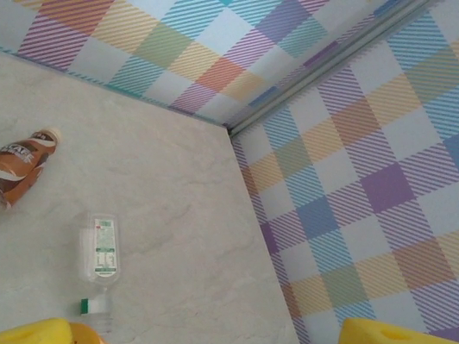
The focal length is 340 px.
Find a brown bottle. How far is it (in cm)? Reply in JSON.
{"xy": [9, 168], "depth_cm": 40.1}
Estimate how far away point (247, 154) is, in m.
1.002
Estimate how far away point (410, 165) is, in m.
0.722
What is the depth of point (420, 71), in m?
0.714
